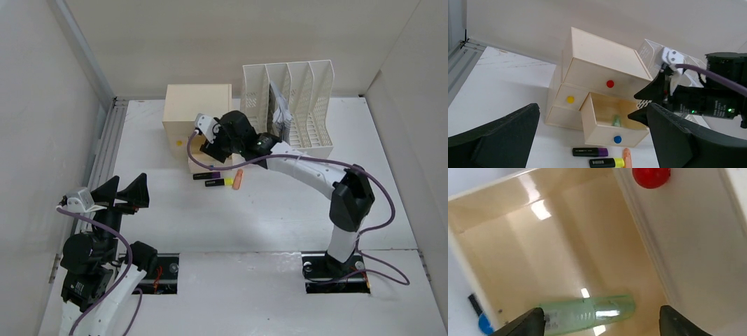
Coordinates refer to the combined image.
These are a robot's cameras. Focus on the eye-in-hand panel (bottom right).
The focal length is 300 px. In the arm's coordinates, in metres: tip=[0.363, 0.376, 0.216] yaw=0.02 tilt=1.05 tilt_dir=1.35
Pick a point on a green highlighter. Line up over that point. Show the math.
Green highlighter: pixel (589, 313)
Spot straight below the gripper: (564, 313)
Error right in the picture ≈ 0.020 m
Error up in the picture ≈ 0.000 m
Picture right, in the arm's axes = (cos(yaw), sin(yaw)) = (cos(0.02), sin(0.02)) = (1.000, 0.020)
Picture up, in the arm's axes = (-sin(yaw), cos(yaw)) = (-0.020, 1.000)
Move = error right * picture right + error up * picture up = 0.020 * (1.000, 0.020) + 0.000 * (-0.020, 1.000) = (0.020, 0.000) m
Target = tip + move = (0.363, 0.376) + (0.020, 0.000) = (0.383, 0.376) m
Distance to move = sqrt(0.020^2 + 0.000^2) = 0.02000 m
Lined up before moving (within 0.02 m)? 0.02000 >= 0.02, so no
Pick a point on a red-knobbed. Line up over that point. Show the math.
Red-knobbed: pixel (652, 168)
Spot straight below the gripper: (564, 313)
Error right in the picture ≈ 0.017 m
Error up in the picture ≈ 0.068 m
Picture right, in the arm's axes = (cos(yaw), sin(yaw)) = (cos(0.02), sin(0.02)) = (1.000, 0.020)
Picture up, in the arm's axes = (-sin(yaw), cos(yaw)) = (-0.020, 1.000)
Move = error right * picture right + error up * picture up = 0.017 * (1.000, 0.020) + 0.068 * (-0.020, 1.000) = (0.016, 0.068) m
Target = tip + move = (0.363, 0.376) + (0.016, 0.068) = (0.379, 0.444) m
Distance to move = sqrt(0.016^2 + 0.068^2) = 0.070 m
Lined up before moving (within 0.02 m)? 0.070 >= 0.02, so no
